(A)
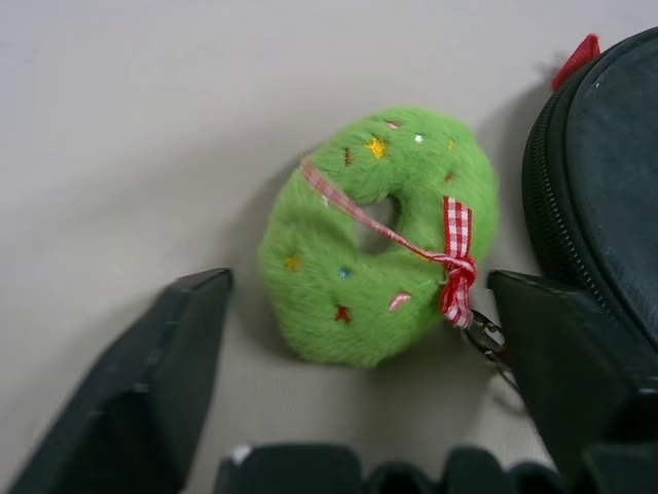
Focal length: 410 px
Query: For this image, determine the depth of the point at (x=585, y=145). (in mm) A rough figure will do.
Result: 121 mm
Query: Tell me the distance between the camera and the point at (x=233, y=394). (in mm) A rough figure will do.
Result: 94 mm
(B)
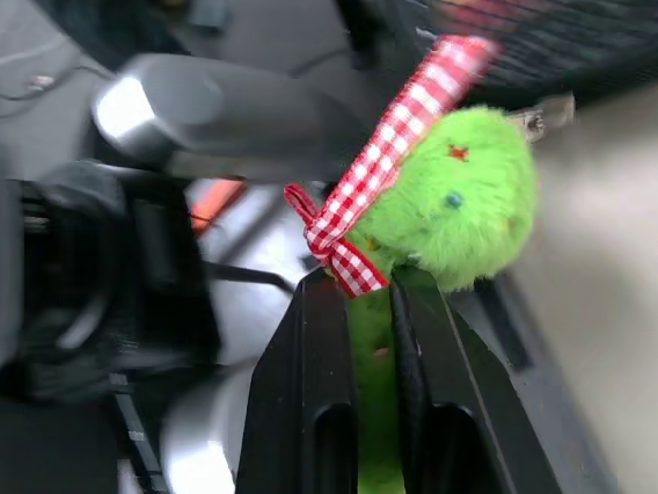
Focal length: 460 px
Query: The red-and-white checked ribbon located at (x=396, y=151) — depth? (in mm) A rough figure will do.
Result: 96 mm
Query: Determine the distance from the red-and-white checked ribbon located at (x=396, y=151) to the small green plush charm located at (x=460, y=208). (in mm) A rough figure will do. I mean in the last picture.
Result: 18 mm
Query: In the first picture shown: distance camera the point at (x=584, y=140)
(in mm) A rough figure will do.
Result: 122 mm
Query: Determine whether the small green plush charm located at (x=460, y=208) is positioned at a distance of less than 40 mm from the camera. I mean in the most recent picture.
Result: No
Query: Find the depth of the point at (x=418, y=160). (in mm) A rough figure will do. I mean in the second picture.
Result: 96 mm
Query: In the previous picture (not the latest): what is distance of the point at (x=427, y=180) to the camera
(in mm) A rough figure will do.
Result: 104 mm
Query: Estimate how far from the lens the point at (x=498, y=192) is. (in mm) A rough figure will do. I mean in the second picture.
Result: 88 mm
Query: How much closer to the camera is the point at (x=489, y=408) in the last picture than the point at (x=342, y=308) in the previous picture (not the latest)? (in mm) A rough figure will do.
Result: 28 mm
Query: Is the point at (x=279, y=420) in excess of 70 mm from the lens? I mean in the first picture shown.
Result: Yes
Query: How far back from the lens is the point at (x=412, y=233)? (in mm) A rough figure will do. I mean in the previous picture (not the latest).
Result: 101 mm
